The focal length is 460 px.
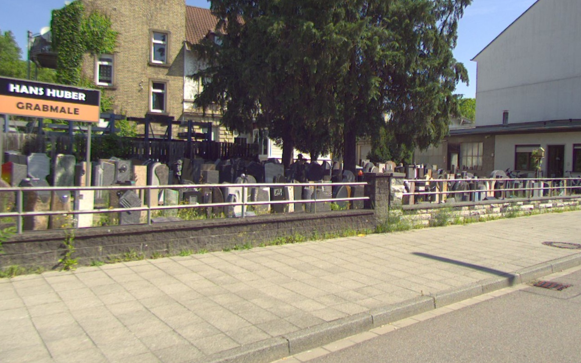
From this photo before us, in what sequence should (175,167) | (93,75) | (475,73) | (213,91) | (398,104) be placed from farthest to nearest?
(475,73) > (93,75) > (213,91) > (398,104) > (175,167)

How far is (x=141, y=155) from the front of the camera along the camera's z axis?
19.4 meters

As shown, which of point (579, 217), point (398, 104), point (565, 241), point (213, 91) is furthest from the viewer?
point (213, 91)

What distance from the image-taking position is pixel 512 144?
26623mm

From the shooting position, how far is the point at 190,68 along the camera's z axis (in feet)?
61.2

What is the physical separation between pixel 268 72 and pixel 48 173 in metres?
7.99

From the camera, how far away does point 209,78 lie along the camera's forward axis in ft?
57.9

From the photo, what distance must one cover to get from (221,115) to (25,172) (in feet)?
23.0

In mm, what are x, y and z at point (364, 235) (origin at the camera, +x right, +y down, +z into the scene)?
(1384, 957, 8471)

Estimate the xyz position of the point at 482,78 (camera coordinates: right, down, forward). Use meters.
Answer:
(15.29, -7.87, 35.37)

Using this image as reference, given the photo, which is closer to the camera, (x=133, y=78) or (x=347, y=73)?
(x=347, y=73)

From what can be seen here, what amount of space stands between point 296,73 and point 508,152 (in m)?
19.7

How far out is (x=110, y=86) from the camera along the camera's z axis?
28643mm

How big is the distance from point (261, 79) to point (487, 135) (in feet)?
61.1

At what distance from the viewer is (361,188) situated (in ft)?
28.1

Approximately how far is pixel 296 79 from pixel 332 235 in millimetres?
6033

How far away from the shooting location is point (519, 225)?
10383 millimetres

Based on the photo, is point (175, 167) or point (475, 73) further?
point (475, 73)

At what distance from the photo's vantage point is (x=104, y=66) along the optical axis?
93.2ft

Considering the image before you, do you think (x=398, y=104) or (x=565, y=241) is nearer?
(x=565, y=241)

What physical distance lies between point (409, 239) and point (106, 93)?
991 inches

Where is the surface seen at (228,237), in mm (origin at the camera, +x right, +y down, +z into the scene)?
(-912, 797, 6889)

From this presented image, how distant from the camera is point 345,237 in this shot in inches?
320
